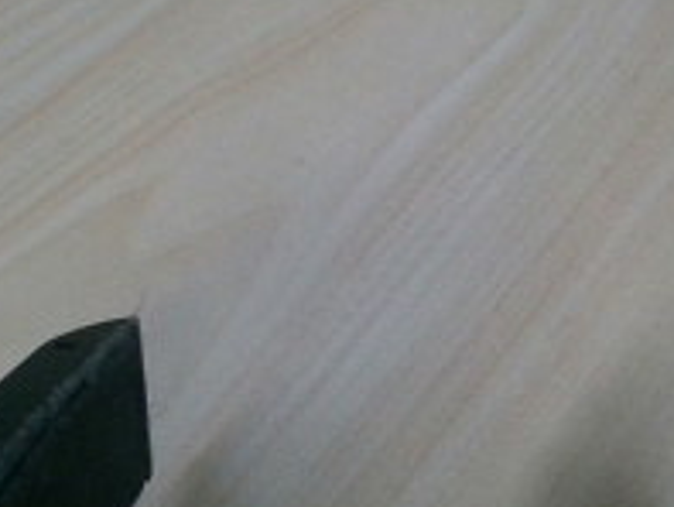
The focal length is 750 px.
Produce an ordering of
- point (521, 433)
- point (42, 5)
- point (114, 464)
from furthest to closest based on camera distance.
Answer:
point (42, 5) → point (521, 433) → point (114, 464)

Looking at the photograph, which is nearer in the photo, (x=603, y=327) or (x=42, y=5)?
(x=603, y=327)

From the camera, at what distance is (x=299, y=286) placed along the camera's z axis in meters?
0.129

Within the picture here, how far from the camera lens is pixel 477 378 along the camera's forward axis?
11.9 centimetres

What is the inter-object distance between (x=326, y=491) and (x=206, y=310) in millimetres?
37

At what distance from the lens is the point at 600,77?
0.495 feet

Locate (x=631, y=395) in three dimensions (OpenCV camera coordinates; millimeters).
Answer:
(48, 23, 117)

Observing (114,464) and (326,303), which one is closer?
(114,464)

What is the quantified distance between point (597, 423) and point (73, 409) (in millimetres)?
79

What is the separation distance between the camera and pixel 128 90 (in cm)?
15.3

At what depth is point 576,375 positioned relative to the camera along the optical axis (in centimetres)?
11.9

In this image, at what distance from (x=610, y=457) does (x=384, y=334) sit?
41 mm

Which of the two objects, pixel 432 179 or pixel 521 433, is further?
pixel 432 179

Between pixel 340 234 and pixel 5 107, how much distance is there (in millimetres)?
73

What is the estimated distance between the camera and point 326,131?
0.146 m

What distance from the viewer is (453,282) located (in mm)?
128

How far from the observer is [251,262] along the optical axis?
13.2 centimetres

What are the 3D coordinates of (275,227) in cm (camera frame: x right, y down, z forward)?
(-1.1, -0.4, 13.5)

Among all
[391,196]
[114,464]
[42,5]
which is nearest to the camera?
[114,464]

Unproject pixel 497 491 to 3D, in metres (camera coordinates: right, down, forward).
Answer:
(0.025, 0.036, 0.110)

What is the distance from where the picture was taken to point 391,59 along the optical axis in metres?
0.155

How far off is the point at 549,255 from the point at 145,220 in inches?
2.86
